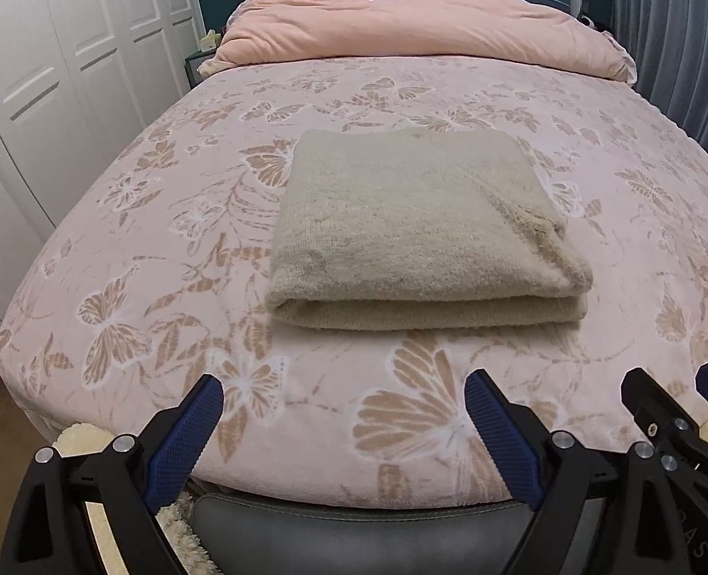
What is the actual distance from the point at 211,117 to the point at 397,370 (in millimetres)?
609

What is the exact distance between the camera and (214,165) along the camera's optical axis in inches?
16.59

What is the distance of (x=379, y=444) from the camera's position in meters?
0.201

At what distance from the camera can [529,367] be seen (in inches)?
8.61

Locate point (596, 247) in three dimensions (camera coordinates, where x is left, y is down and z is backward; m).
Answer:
(-0.275, -0.044, -0.292)

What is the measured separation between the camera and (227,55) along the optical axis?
80.4cm

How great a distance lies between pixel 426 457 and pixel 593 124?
78.2 cm

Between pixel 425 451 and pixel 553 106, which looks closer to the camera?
pixel 425 451

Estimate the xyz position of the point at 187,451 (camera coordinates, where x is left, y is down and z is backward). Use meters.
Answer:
(0.048, 0.048, -0.077)

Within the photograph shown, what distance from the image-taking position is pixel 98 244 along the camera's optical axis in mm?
330

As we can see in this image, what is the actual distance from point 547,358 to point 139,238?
1.456ft

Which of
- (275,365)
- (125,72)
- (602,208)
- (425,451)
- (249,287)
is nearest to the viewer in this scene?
(425,451)

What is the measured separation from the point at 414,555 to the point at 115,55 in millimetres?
1783

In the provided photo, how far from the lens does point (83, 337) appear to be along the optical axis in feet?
0.801

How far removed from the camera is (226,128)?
1.668 feet

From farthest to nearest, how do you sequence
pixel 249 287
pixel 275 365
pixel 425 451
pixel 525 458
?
pixel 249 287
pixel 275 365
pixel 425 451
pixel 525 458

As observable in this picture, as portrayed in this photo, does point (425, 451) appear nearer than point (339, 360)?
Yes

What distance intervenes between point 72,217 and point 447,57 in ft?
3.528

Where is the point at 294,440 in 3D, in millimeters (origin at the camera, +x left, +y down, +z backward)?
(40, 105, -203)

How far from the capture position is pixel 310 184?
256 millimetres

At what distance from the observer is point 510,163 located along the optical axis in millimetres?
275

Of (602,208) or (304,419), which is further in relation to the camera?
(602,208)

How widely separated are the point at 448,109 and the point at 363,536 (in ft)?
2.064
